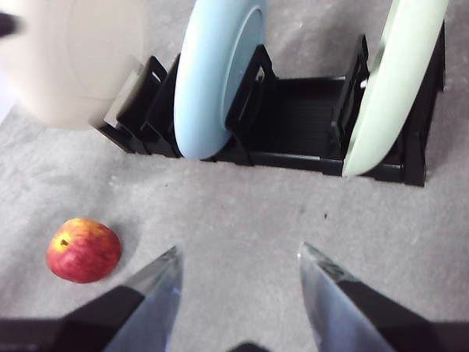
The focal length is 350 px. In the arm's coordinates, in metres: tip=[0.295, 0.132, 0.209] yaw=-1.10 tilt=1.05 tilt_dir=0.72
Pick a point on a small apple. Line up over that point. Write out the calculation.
Small apple: pixel (84, 249)
Going straight down, the gripper lands at: (338, 350)
Offset right in the image ≈ -0.247 m
Offset up in the image ≈ 0.109 m
Image right, in the arm's axes = (cos(yaw), sin(yaw)) = (cos(-1.10), sin(-1.10)) = (0.454, -0.891)
Image up, in the arm's axes = (-sin(yaw), cos(yaw)) = (0.891, 0.454)
Move = offset right × image right + offset up × image up = -0.247 × (0.454, -0.891) + 0.109 × (0.891, 0.454) = (-0.015, 0.270) m
Goal = tip + move = (0.295, 0.132) + (-0.015, 0.270) = (0.280, 0.402) m
Length of the move = √((-0.015)² + 0.270²) = 0.270 m
Lined up to begin with (within 0.02 m)? 0.270 ≥ 0.02, so no
